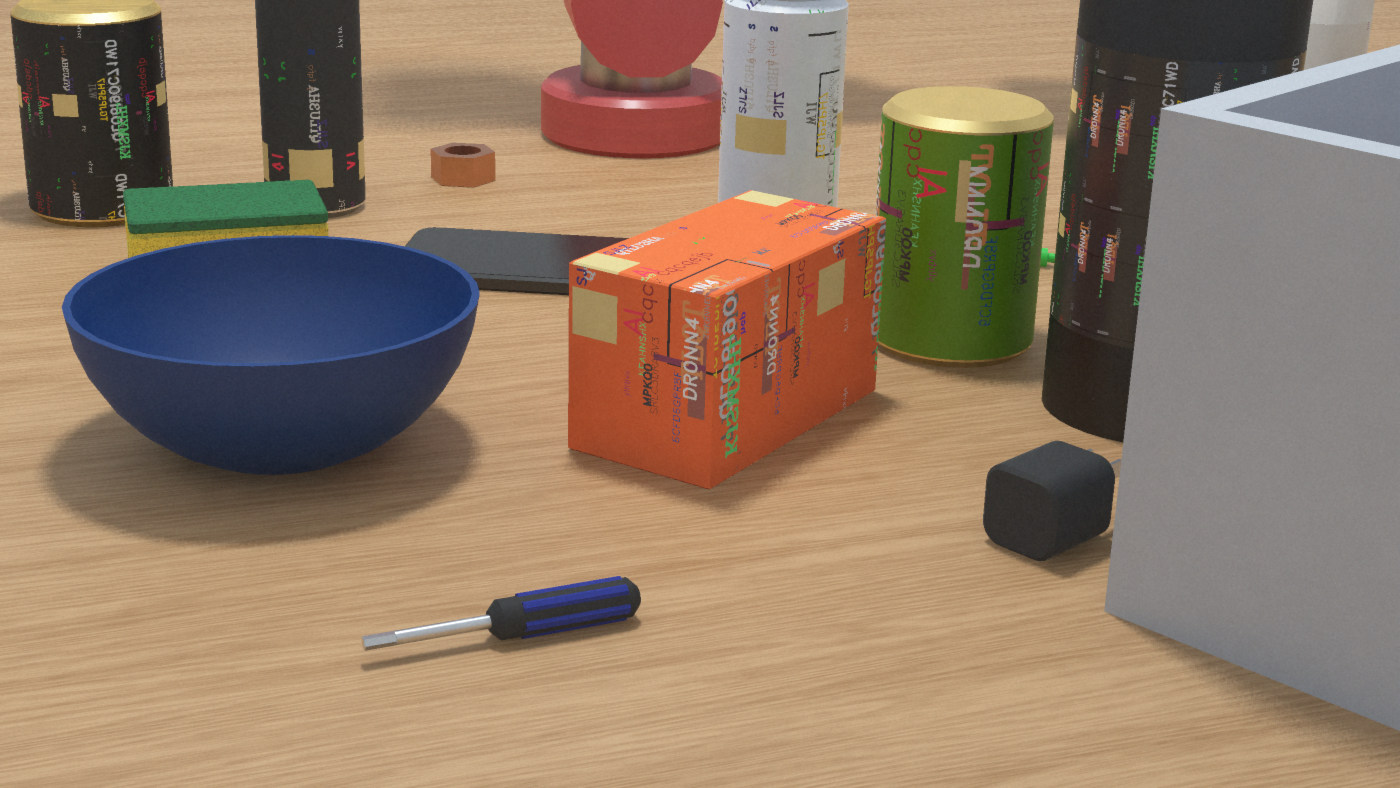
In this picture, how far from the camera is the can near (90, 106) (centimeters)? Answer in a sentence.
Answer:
The can near (90, 106) sits about 101.6 centimetres away.
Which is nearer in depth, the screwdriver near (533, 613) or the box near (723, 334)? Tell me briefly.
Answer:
The screwdriver, it seems.
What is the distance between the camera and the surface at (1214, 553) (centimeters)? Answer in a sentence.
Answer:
I'd say 63.6 centimetres.
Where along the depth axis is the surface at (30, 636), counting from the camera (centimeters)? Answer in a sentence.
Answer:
Its depth is about 63.5 centimetres.
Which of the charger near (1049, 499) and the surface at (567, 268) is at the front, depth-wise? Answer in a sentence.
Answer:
The charger near (1049, 499) sits closer.
